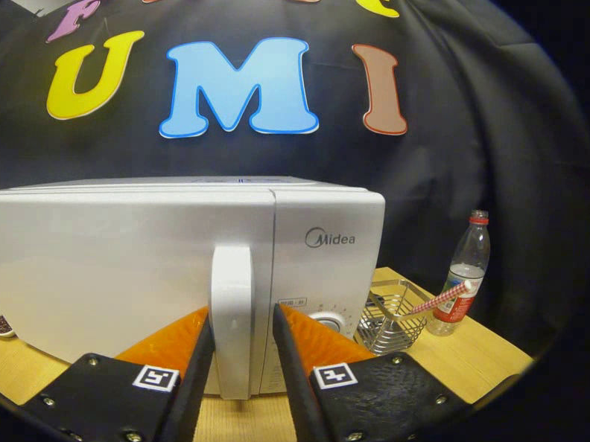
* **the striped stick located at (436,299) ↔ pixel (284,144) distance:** 0.42 m
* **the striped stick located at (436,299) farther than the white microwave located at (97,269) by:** 0.13 m
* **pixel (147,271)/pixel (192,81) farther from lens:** Pixel (192,81)
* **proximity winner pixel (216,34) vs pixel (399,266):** Pixel (216,34)
